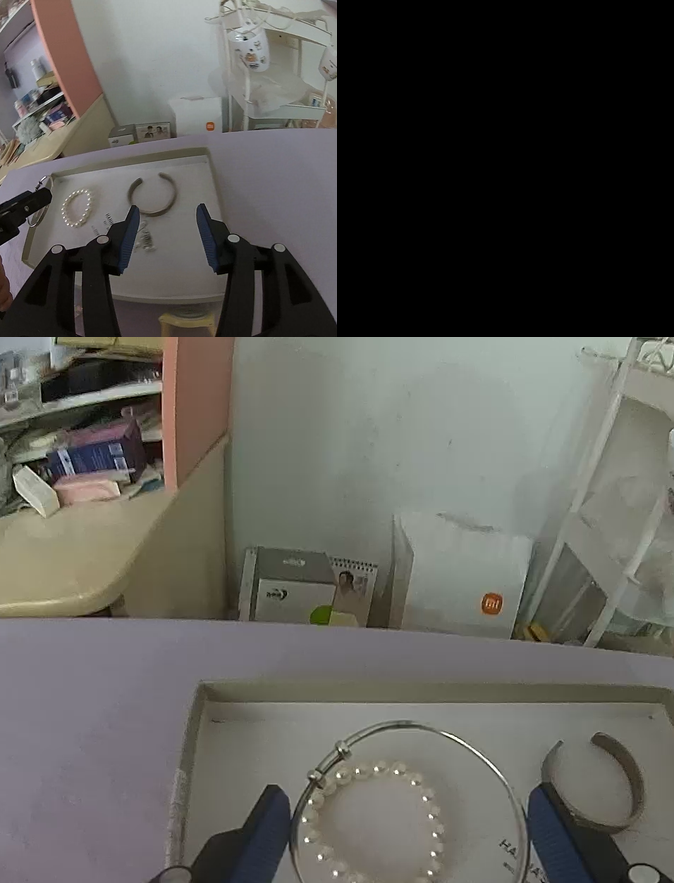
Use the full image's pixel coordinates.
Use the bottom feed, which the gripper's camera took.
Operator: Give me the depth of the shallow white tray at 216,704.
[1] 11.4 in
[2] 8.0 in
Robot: 2
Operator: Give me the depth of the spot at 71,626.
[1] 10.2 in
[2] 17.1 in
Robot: 1
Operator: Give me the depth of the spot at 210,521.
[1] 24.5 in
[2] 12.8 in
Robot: 1
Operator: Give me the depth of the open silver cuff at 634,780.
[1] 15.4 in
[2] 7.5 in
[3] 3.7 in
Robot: 2
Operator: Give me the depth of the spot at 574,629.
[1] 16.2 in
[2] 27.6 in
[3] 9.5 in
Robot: 2
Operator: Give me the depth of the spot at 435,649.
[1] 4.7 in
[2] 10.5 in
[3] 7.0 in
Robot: 2
